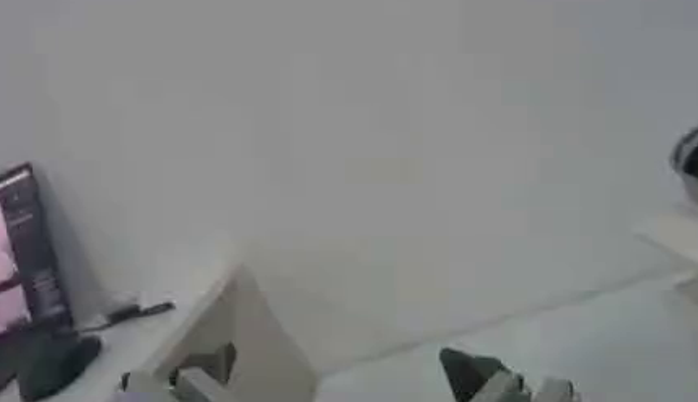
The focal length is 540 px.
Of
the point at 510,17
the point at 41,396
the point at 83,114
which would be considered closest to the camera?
the point at 41,396

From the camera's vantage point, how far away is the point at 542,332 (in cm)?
68.0

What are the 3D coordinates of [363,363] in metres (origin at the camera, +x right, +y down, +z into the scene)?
(0.021, 0.241, 0.786)

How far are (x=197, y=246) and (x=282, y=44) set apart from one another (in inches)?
12.37

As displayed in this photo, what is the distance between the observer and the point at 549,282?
2.392 ft

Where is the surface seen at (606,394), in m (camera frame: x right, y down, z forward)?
(0.253, 0.192, 0.537)

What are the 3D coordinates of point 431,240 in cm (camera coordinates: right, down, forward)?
(11.1, 5.4, 73.7)

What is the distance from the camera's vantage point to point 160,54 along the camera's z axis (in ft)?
2.39

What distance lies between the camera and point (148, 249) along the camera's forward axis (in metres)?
0.79

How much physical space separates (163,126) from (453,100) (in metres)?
0.40

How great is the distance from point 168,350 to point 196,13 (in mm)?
436

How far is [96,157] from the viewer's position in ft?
2.53

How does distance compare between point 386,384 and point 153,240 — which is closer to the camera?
point 386,384

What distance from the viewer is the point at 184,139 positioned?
0.75 m

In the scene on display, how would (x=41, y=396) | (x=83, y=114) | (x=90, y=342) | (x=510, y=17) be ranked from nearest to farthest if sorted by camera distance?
(x=41, y=396) < (x=90, y=342) < (x=510, y=17) < (x=83, y=114)

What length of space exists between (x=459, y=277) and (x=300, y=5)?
1.367 feet

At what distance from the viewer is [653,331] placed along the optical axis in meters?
0.60

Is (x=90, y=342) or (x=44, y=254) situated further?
(x=44, y=254)

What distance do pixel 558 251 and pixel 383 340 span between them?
271 millimetres

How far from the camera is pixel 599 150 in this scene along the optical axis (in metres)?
0.69

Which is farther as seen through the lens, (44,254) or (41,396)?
(44,254)

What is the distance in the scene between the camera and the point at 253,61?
714mm

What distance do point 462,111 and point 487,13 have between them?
0.12m
